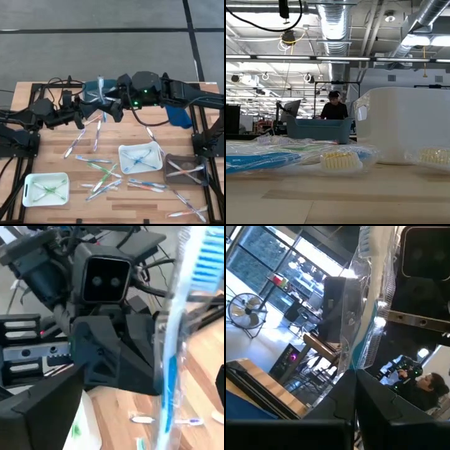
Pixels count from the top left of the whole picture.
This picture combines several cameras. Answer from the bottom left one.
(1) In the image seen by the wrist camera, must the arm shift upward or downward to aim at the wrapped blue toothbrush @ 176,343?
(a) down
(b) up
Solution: (b)
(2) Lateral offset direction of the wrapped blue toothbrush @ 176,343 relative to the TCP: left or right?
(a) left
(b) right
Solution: (b)
